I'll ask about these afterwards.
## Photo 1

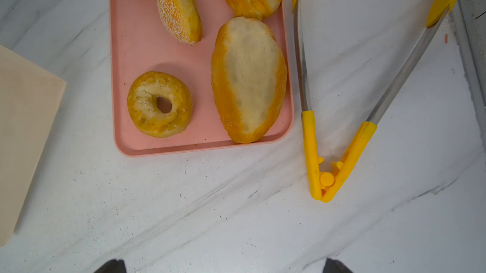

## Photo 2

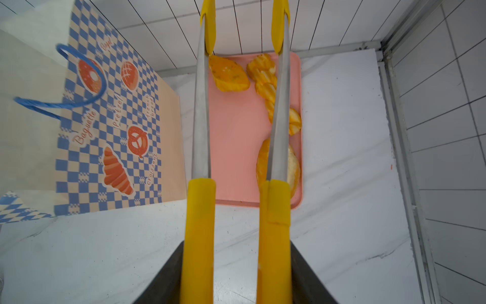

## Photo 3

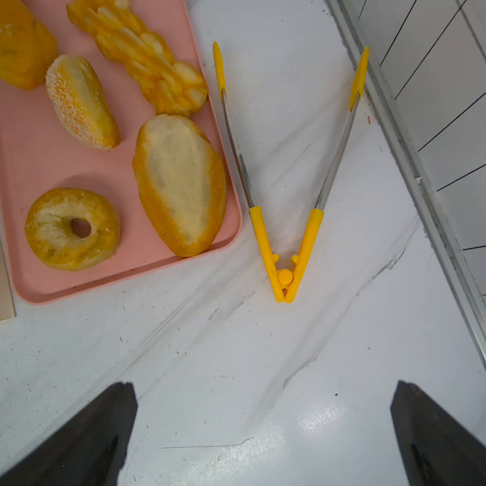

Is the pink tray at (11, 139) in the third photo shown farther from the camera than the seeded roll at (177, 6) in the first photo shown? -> yes
